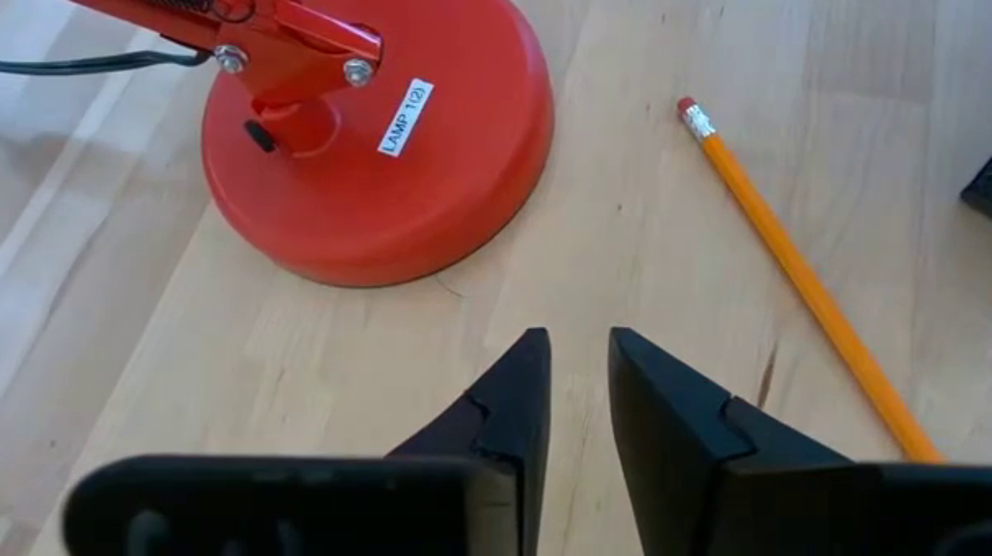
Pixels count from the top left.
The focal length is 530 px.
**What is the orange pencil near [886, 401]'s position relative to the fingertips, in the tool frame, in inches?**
4.1 in right, then 1.6 in down, then 1.7 in forward

